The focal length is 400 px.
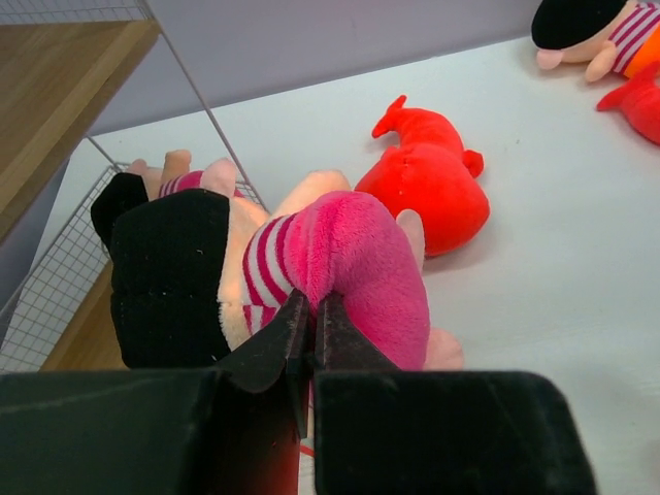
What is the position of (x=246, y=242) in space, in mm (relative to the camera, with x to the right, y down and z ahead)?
(-38, -5, 177)

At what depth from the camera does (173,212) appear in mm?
187

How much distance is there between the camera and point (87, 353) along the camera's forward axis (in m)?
0.437

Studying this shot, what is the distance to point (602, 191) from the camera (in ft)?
1.372

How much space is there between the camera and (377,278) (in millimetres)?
143

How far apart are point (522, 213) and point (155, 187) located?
381mm

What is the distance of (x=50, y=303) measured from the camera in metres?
0.486

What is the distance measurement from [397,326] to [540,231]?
1.072ft

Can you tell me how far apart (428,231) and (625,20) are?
1.184 ft

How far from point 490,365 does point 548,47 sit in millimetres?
402

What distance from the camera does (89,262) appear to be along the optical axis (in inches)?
20.29

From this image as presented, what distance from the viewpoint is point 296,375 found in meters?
0.084

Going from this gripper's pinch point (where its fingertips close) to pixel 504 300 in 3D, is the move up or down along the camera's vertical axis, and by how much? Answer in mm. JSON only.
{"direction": "down", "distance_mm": 29}

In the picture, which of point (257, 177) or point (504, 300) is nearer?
point (504, 300)

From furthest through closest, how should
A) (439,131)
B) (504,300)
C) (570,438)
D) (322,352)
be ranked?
(439,131) → (504,300) → (322,352) → (570,438)

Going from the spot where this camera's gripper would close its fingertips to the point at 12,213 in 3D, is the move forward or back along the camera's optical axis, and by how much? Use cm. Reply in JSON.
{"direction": "forward", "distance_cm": 6.2}

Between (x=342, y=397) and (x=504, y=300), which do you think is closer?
(x=342, y=397)

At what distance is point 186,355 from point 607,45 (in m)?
0.561

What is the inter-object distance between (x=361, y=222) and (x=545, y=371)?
0.288m

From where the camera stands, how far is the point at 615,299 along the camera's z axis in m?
0.361

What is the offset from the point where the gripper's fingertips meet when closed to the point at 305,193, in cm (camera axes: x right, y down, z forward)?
(-0.6, -4.3, 3.4)

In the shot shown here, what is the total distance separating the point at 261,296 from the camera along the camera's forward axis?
157 mm

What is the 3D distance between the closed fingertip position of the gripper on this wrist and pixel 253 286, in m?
0.028

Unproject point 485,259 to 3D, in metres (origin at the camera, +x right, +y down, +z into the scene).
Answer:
(0.154, 0.006, 0.407)

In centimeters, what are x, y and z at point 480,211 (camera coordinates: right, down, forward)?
(13.5, -3.8, 36.9)

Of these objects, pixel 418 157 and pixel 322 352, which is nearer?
pixel 322 352

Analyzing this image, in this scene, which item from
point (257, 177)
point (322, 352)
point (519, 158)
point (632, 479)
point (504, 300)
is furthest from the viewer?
point (257, 177)
